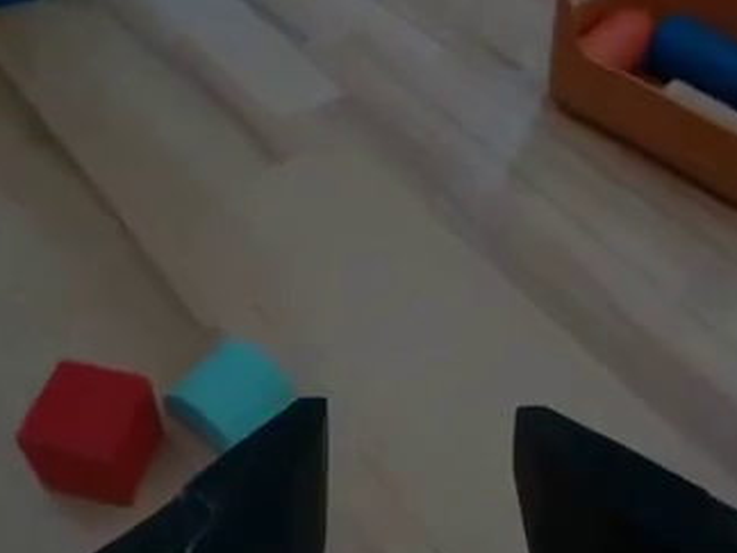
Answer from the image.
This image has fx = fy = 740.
<question>When passing the red block near 92,422 over to the light blue block near 233,392, does the object travel leftward in the photo?
[A] no
[B] yes</question>
<answer>A</answer>
<question>Using column numbers that increase to the right, is the column of the light blue block near 233,392 the bigger number compared with the red block near 92,422?
[A] yes
[B] no</question>
<answer>A</answer>
